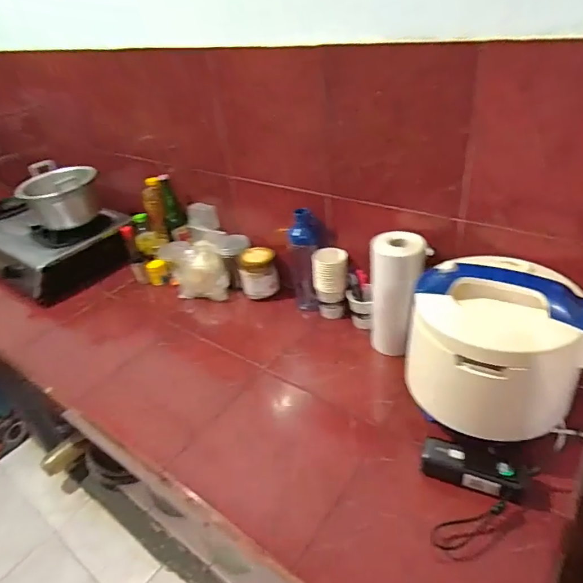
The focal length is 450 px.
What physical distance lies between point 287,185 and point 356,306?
32.8 cm

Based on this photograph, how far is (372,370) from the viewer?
0.993 m

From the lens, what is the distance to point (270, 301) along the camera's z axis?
1.228 m

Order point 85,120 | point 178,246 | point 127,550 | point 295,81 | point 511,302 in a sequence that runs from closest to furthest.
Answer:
point 511,302, point 295,81, point 178,246, point 127,550, point 85,120

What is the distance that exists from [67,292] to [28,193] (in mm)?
299

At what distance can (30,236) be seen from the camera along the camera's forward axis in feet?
4.558

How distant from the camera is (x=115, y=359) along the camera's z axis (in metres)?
1.155

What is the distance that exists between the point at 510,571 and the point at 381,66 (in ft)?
2.665

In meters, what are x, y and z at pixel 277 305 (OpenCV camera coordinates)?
(-0.039, 0.039, 1.216)

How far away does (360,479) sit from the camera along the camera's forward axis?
2.460ft

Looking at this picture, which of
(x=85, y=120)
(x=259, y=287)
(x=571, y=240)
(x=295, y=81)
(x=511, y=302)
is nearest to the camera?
(x=511, y=302)

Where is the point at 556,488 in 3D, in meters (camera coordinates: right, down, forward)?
(0.413, 0.308, 0.696)

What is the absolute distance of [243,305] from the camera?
4.063ft

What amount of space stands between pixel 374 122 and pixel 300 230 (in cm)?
29.4

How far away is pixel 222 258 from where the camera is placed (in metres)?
1.211

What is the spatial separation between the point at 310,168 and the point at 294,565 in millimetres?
766

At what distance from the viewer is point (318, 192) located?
1.020m

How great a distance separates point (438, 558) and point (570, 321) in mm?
398

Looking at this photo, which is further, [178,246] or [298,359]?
[178,246]

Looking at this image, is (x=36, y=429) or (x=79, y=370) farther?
(x=36, y=429)

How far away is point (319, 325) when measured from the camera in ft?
3.708

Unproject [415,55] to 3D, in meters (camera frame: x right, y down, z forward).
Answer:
(0.201, -0.384, 0.733)

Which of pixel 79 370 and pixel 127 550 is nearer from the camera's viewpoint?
pixel 79 370
